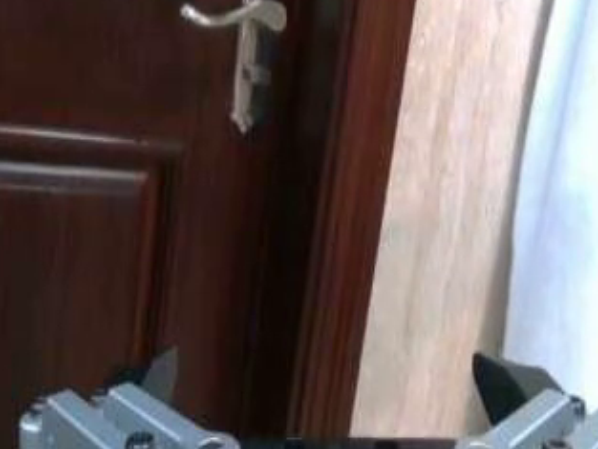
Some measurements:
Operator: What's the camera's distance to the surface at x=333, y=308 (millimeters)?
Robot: 678 mm
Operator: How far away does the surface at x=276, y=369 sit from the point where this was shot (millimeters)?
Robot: 728 mm
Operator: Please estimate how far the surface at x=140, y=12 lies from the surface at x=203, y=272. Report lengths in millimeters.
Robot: 234 mm
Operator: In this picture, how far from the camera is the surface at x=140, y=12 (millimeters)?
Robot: 619 mm
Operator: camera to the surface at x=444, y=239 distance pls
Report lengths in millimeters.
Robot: 764 mm
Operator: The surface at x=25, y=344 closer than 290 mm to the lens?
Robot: No
